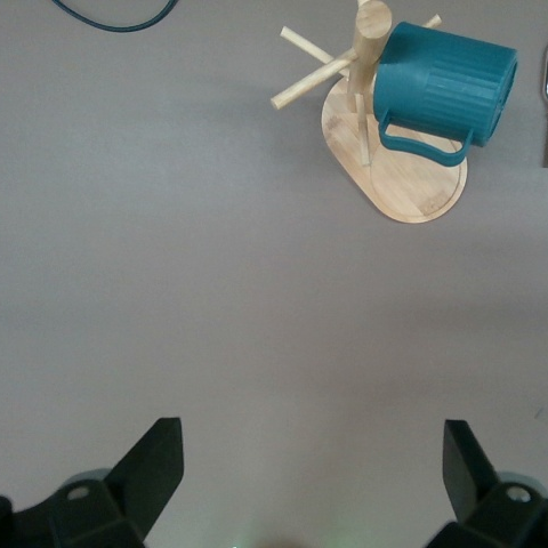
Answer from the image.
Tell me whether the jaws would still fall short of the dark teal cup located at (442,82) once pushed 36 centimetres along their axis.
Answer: No.
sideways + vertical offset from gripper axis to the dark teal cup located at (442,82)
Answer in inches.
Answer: Right 3 inches, up 8 inches.
